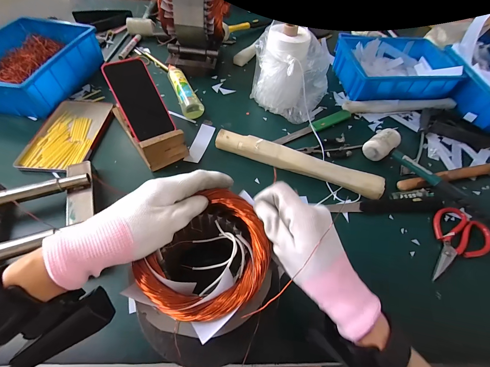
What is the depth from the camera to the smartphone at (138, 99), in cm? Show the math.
Edges: (118, 61), (157, 136)
Physical size parallel to the image plane ≈ 16.9 cm
Size in pixels = sqrt((157 - 118)^2 + (136 - 61)^2) = 85 px
Focal length ≈ 230 px
Distance from the camera = focal length * physical size / size in pixels = 230 * 16.9 / 85 = 45.7 cm
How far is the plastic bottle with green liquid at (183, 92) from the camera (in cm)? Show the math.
Edges: (169, 65), (200, 116)
Physical size parallel to the image plane ≈ 15.1 cm
Size in pixels = sqrt((200 - 169)^2 + (116 - 65)^2) = 60 px
Distance from the camera = focal length * physical size / size in pixels = 230 * 15.1 / 60 = 57.9 cm
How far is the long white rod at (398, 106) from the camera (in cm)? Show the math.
Edges: (341, 107), (456, 104)
Physical size parallel to the image plane ≈ 29.8 cm
Size in pixels = sqrt((456 - 341)^2 + (107 - 104)^2) = 115 px
Distance from the camera = focal length * physical size / size in pixels = 230 * 29.8 / 115 = 59.6 cm
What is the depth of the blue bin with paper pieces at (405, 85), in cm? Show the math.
Edges: (332, 67), (463, 75)
Physical size parallel to the image plane ≈ 36.4 cm
Size in pixels = sqrt((463 - 332)^2 + (75 - 67)^2) = 131 px
Distance from the camera = focal length * physical size / size in pixels = 230 * 36.4 / 131 = 63.9 cm
